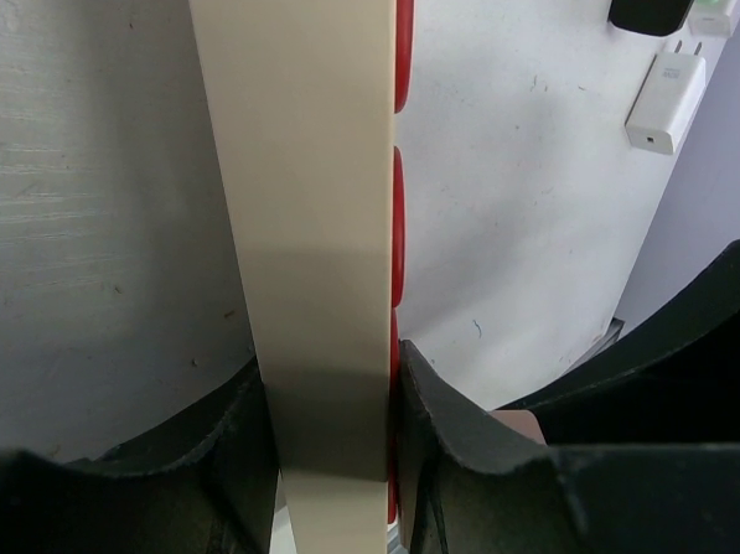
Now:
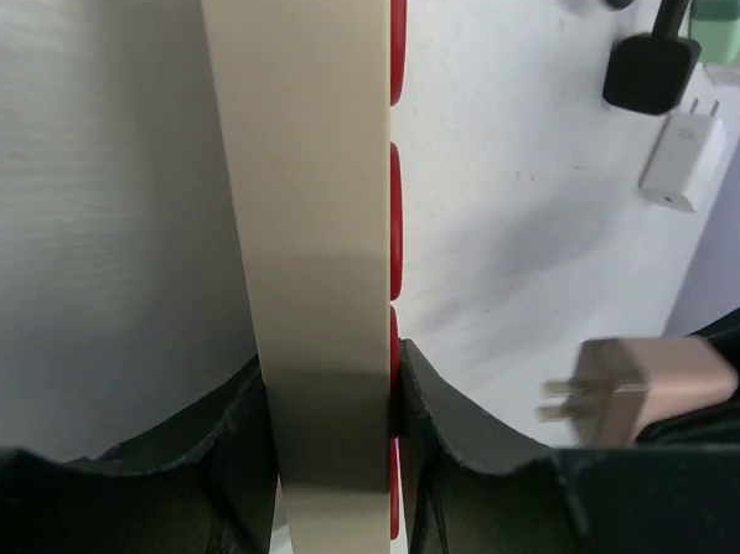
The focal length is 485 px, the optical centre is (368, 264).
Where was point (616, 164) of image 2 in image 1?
[610, 96]
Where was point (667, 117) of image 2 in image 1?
[653, 57]
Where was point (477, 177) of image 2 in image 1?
[502, 74]
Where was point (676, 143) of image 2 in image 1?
[661, 82]
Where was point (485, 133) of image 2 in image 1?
[512, 27]
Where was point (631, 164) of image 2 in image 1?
[621, 100]
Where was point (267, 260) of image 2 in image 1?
moved
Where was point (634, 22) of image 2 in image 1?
out of view
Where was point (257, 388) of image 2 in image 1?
on the gripper
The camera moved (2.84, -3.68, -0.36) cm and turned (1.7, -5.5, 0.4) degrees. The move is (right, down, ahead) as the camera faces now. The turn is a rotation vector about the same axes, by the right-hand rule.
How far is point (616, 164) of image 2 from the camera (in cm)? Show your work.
Same point in image 1: (610, 96)
Lens distortion: small
Without the rotation = (610, 96) rotated by (-1.7, 5.5, -0.4) degrees = (667, 101)
Parallax in y = 101 − 164 = -63 px
Pixels from centre = 101 − 264 = -163 px
Depth = (focal length × move down − pixels from centre × move ahead) ÷ parallax = (485 × (-3.68) − (-163) × (-0.36)) ÷ (-63) = (-1784.8 − 58.68) ÷ (-63) = -1843.48 ÷ (-63) = 29.3 cm
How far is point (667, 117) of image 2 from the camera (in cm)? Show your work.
Same point in image 1: (653, 57)
Lens distortion: small
Without the rotation = (653, 57) rotated by (-1.7, 5.5, -0.4) degrees = (714, 59)
Parallax in y = 59 − 117 = -58 px
Pixels from centre = 59 − 264 = -205 px
Depth = (focal length × move down − pixels from centre × move ahead) ÷ parallax = (485 × (-3.68) − (-205) × (-0.36)) ÷ (-58) = (-1784.8 − 73.8) ÷ (-58) = -1858.6 ÷ (-58) = 32.0 cm
